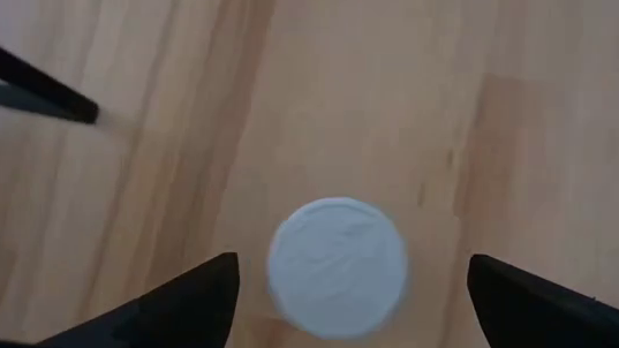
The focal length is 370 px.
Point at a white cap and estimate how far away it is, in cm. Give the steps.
Pixel: (337, 266)
Edge pixels: (266, 268), (408, 268)
Apparent size = 408 − 266 = 142 px
Real size ≈ 3.8 cm
Depth = focal length × real size ÷ apparent size = 370 × 3.8 ÷ 142 = 9.9 cm
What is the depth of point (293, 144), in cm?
18.2
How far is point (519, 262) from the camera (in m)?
0.175
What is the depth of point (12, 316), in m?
0.176
